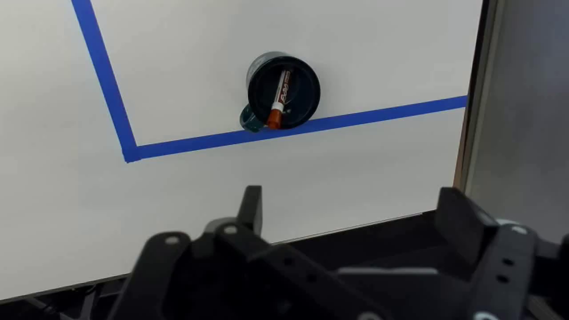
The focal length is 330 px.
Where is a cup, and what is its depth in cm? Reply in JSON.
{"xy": [306, 93], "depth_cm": 48.6}
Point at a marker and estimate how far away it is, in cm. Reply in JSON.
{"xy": [278, 100], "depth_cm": 47.2}
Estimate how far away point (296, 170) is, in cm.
62.6
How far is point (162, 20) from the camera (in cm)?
47.0
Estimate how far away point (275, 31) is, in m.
0.507
